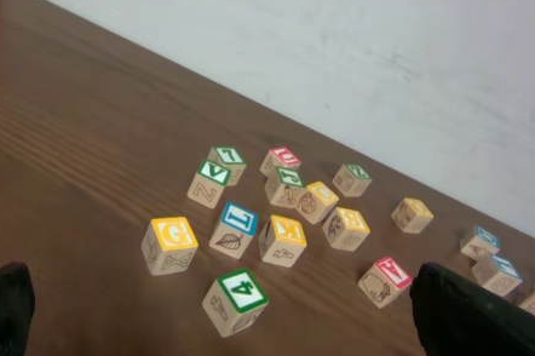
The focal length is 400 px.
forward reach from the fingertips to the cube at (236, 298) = 5 inches
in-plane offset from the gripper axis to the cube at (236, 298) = right by 0 inches, down by 5 inches
